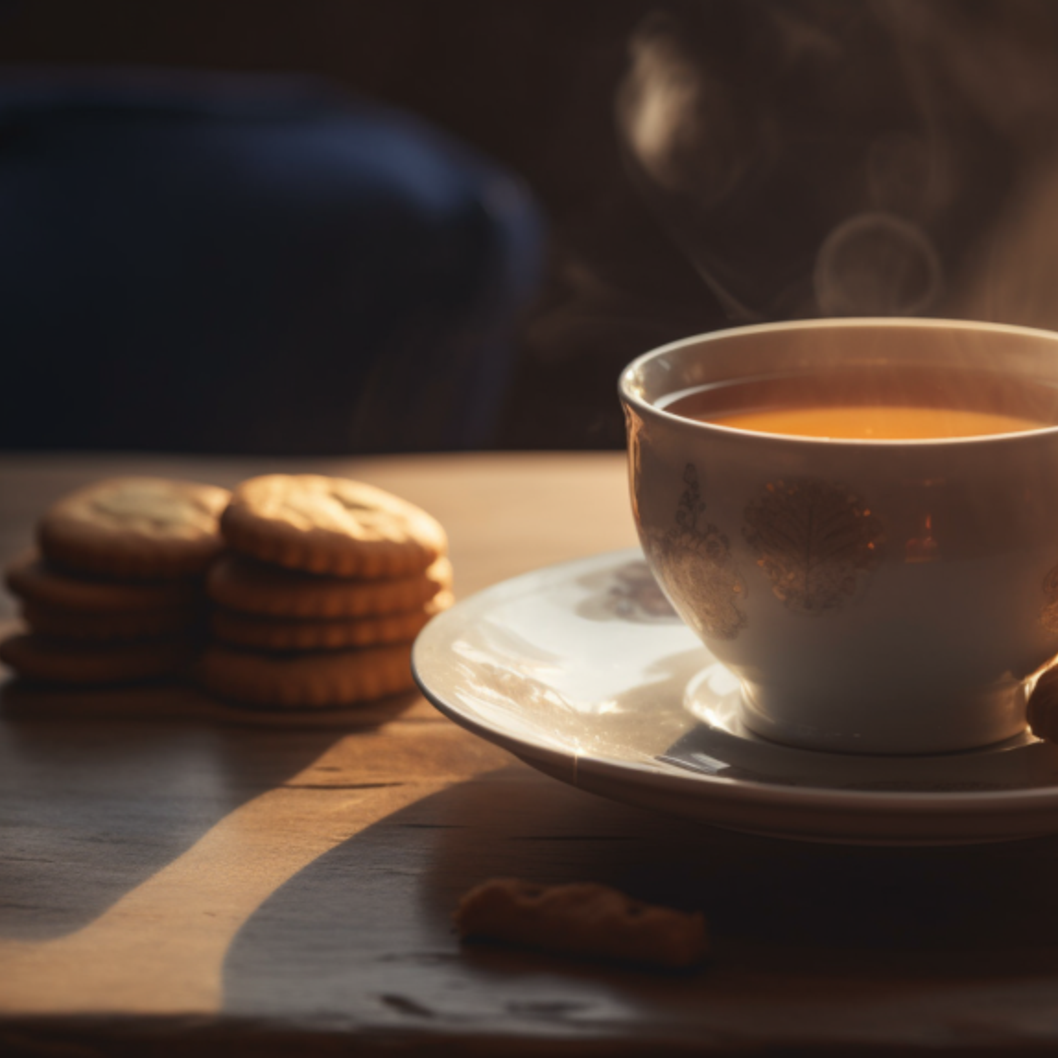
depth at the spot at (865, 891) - 32.3 centimeters
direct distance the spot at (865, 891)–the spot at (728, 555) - 5.7 centimeters
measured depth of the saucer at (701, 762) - 34.8 centimeters
